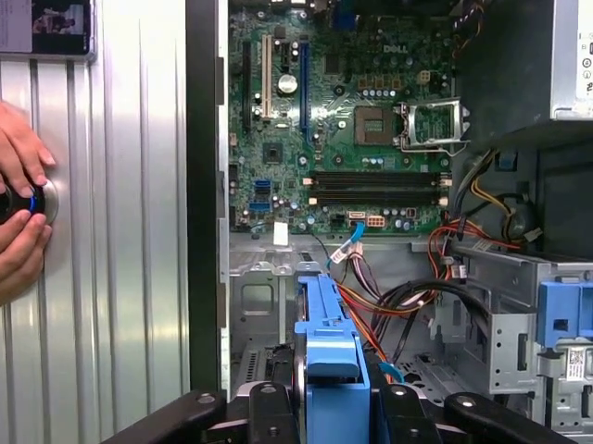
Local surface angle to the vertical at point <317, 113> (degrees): 87
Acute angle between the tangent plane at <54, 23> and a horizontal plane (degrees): 2
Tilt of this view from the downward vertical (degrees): 3
